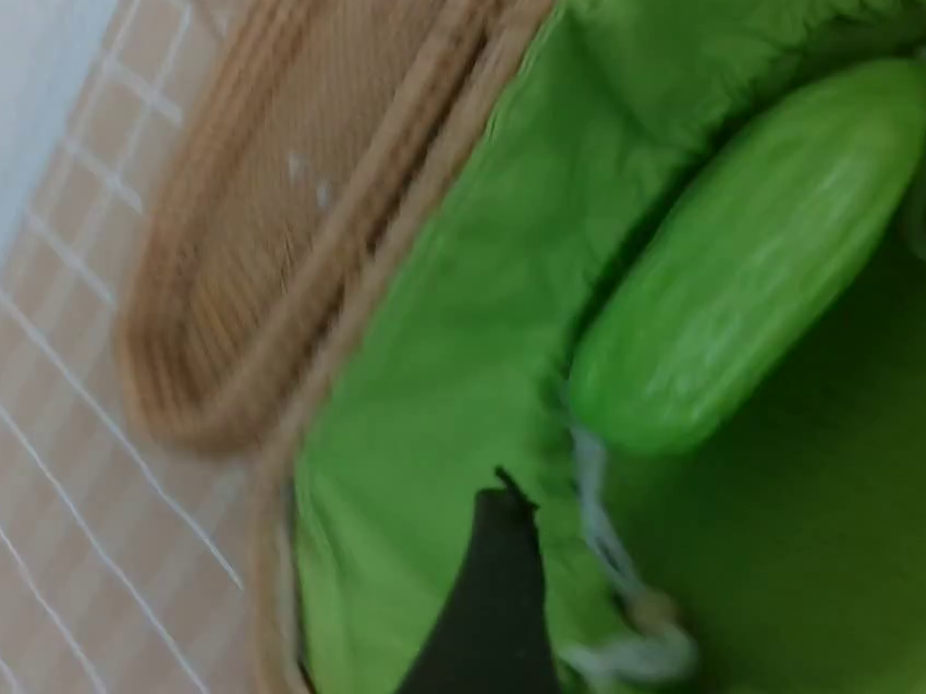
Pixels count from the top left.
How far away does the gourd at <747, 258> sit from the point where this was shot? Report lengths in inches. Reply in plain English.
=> In camera coordinates, the gourd at <747, 258> has a depth of 8.9 in.
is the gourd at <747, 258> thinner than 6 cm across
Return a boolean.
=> true
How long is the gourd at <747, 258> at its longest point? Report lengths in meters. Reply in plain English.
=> At its longest, the gourd at <747, 258> measures roughly 0.113 m.
